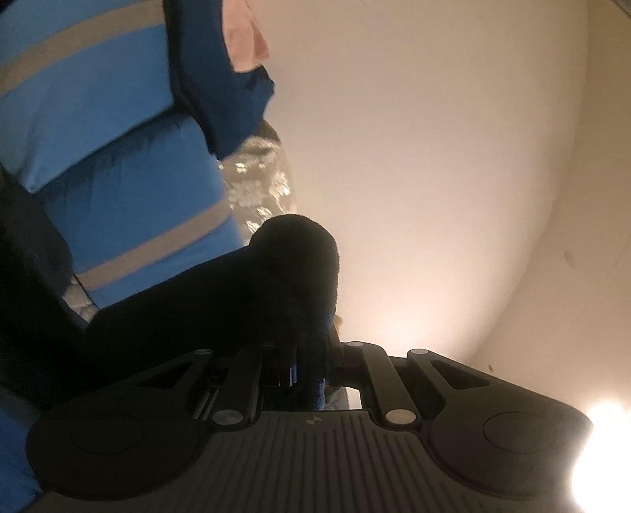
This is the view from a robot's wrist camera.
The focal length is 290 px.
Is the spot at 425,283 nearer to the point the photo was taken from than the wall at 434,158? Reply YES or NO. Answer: NO.
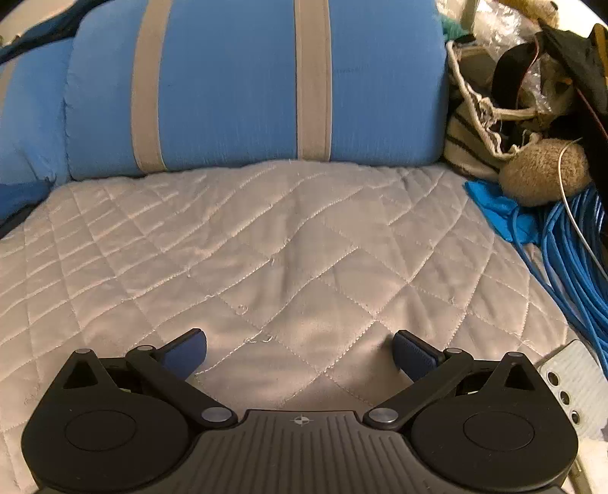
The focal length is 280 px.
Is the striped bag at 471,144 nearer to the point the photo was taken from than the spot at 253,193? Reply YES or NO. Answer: NO.
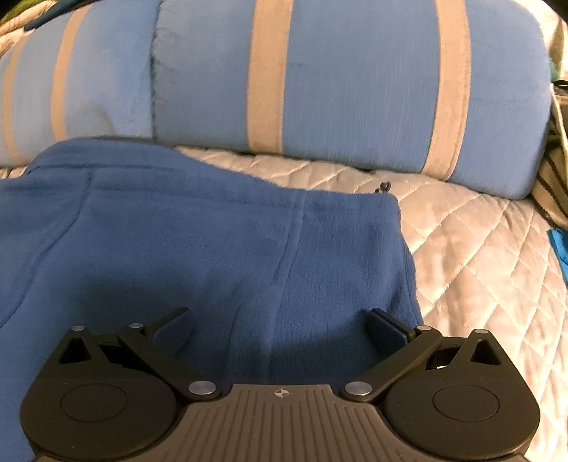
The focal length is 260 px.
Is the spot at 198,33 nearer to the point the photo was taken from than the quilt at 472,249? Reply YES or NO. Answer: NO.
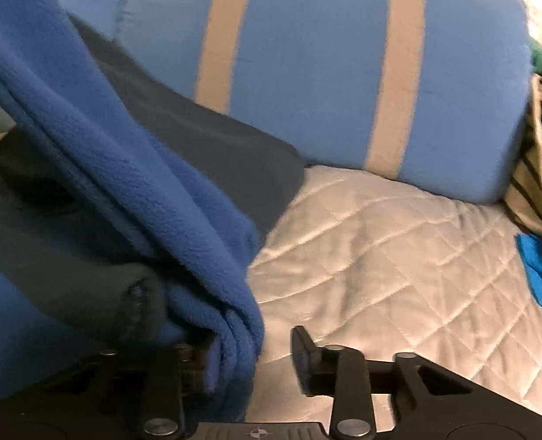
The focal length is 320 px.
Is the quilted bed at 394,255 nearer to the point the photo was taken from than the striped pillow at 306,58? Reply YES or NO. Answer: YES.
